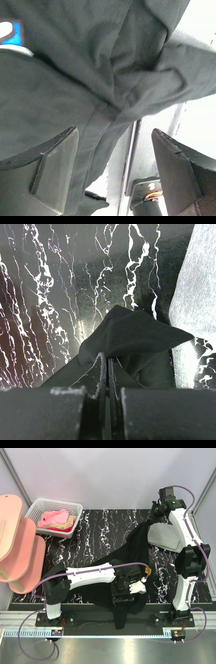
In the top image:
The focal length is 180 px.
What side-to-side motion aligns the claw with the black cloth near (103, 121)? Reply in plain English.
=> Close to 17 mm left.
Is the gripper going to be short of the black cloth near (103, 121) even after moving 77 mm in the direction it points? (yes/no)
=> No.
